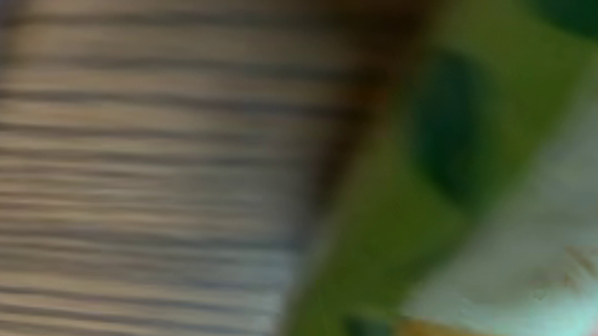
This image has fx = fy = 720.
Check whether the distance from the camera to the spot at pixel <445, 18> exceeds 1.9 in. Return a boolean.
True
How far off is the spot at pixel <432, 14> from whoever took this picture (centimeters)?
~10.7 cm.
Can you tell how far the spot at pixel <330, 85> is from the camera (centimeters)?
~11.3 cm.
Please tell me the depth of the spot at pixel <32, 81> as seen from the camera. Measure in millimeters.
~121 mm.
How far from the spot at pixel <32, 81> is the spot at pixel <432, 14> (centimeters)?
~6.6 cm.
